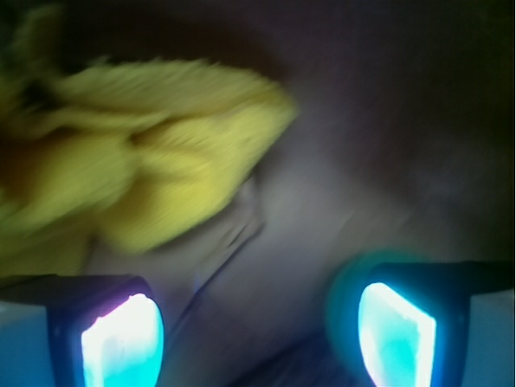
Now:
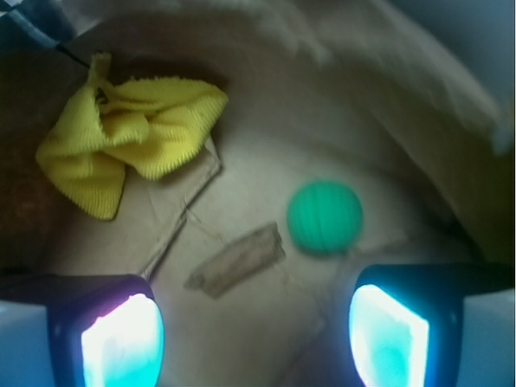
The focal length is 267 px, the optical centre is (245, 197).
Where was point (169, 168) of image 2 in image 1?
[171, 231]
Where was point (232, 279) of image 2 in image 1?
out of view
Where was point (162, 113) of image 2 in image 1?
[164, 130]
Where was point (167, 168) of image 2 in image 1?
[166, 233]
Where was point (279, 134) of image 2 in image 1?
[364, 174]
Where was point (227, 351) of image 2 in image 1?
out of view
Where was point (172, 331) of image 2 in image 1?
out of view
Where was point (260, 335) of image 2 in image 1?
out of view
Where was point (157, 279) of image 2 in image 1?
out of view
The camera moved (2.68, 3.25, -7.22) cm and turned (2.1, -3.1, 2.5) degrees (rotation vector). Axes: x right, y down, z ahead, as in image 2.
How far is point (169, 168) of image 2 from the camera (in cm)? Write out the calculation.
Same point in image 1: (171, 231)
Lens distortion: small
With the camera's turn undone = (171, 231) rotated by (-2.1, 3.1, -2.5) degrees = (188, 243)
Shift in y = 243 - 168 = 75 px
Pixels from centre = 243 - 197 = 46 px
Depth = (focal length * move down - pixels from centre * move ahead) / shift = (267 * 3.25 - 46 * (-7.22)) / 75 = (867.75 - (-332.12)) / 75 = 1199.87 / 75 = 16.0 cm
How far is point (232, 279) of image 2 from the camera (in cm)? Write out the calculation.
Same point in image 1: out of view, so can't triangulate
Depth by eye ~ 16.3 cm
